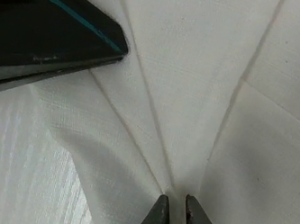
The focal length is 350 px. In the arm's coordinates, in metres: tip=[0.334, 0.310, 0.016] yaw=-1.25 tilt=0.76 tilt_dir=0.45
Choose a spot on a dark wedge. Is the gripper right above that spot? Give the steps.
Dark wedge: at (3, 21)
Where the gripper would land: (177, 204)
Error right in the picture: about -0.049 m
Error up in the picture: about 0.067 m
Picture right, in the arm's axes = (cos(yaw), sin(yaw)) = (cos(-1.25), sin(-1.25)) = (0.315, -0.949)
Picture up, in the arm's axes = (-sin(yaw), cos(yaw)) = (0.949, 0.315)
Move = error right * picture right + error up * picture up = -0.049 * (0.315, -0.949) + 0.067 * (0.949, 0.315) = (0.048, 0.068) m
Goal = tip + move = (0.334, 0.310) + (0.048, 0.068) = (0.382, 0.378) m
Distance to move = sqrt(0.048^2 + 0.068^2) = 0.083 m
Lined up (within 0.02 m)? 0.083 >= 0.02, so no
